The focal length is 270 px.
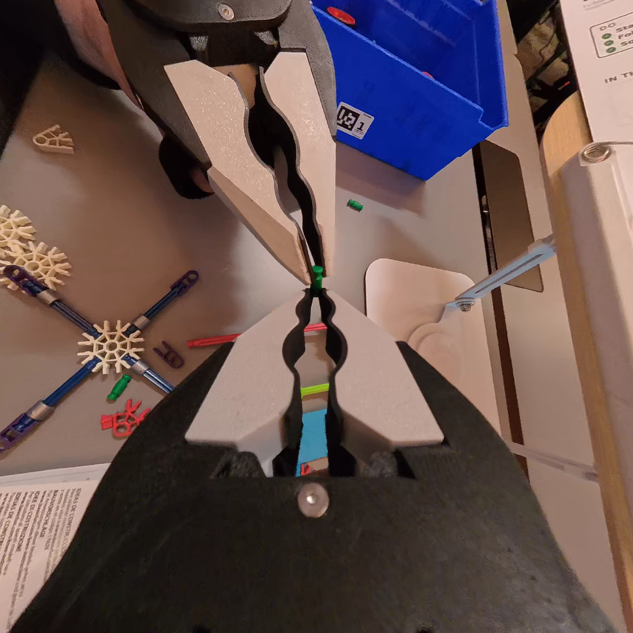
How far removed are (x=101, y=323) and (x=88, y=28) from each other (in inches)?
6.93

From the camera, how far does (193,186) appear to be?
0.140m

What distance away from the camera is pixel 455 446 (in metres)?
0.063

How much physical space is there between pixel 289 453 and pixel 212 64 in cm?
24.9

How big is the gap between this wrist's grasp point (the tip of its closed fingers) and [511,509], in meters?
0.120

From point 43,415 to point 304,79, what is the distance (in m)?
0.242

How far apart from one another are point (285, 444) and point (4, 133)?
30.6 centimetres

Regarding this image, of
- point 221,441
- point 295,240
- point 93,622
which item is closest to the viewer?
point 93,622

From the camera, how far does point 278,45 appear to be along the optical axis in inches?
4.79

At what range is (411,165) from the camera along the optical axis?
33.6 centimetres

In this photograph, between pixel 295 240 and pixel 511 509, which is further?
pixel 295 240

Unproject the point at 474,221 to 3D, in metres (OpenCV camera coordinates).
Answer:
(0.226, -0.136, 0.379)

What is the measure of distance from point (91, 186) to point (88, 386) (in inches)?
6.21

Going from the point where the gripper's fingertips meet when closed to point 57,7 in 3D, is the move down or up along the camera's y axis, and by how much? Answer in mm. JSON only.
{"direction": "up", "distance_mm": 173}

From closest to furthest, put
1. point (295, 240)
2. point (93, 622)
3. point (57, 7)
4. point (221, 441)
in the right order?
point (93, 622)
point (221, 441)
point (295, 240)
point (57, 7)

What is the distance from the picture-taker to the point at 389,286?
0.294 metres

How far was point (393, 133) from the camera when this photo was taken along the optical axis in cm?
29.5

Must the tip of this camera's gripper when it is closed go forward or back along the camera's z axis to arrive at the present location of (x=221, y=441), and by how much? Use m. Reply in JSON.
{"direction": "back", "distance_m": 0.089}

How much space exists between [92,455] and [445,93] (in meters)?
0.407

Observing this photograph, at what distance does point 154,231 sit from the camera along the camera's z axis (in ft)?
0.730

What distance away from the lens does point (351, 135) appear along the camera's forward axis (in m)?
0.306

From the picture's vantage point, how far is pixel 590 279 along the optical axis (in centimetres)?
13.7

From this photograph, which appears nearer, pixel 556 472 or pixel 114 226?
pixel 114 226

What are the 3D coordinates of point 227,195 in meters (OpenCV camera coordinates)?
(-0.038, -0.052, 0.114)

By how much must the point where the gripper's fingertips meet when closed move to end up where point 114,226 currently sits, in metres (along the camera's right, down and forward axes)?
(-0.162, -0.057, 0.060)

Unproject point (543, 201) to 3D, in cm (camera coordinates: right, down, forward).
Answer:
(39.0, -19.7, 45.7)
